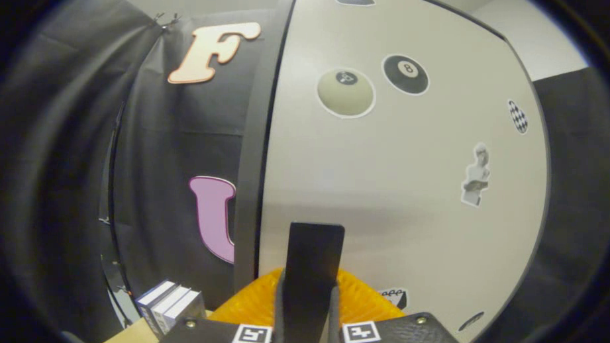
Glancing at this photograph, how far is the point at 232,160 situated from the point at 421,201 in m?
0.503

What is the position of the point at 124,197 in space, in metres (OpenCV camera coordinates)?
(-0.593, 0.087, 0.526)

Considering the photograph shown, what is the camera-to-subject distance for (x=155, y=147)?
1.809ft

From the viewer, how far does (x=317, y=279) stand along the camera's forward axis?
10.1 centimetres

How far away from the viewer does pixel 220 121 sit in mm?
562

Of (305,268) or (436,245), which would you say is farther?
(436,245)

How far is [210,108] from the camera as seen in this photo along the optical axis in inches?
22.20

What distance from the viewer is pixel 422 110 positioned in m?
0.145

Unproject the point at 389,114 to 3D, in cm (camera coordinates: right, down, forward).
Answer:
(6.0, -4.7, 14.3)

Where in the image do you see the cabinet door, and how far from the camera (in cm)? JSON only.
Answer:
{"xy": [401, 200], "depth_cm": 14.2}

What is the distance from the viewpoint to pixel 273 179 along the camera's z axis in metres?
0.140

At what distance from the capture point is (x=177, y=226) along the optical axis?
1.787ft

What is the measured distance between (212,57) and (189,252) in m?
0.711

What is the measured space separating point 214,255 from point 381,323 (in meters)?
0.603

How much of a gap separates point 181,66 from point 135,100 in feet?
0.684

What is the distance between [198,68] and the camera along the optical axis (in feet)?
1.862

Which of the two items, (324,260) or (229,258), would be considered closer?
(324,260)

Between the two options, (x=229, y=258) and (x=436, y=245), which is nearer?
(x=436, y=245)
